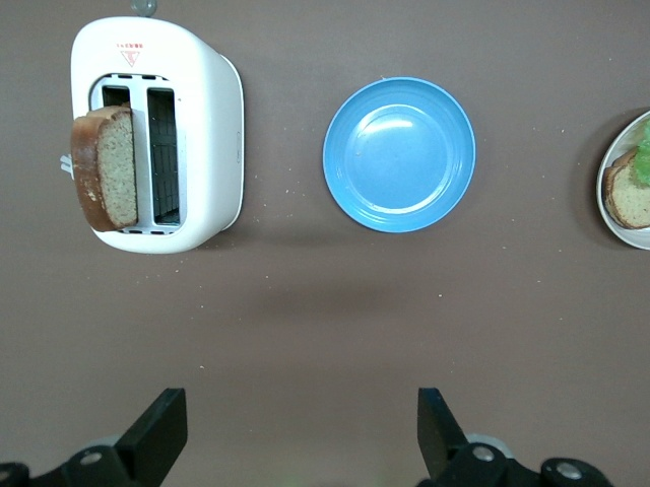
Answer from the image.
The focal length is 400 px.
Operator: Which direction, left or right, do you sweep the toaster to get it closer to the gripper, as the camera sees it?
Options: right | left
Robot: right
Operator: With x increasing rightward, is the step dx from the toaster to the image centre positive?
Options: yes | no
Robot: yes
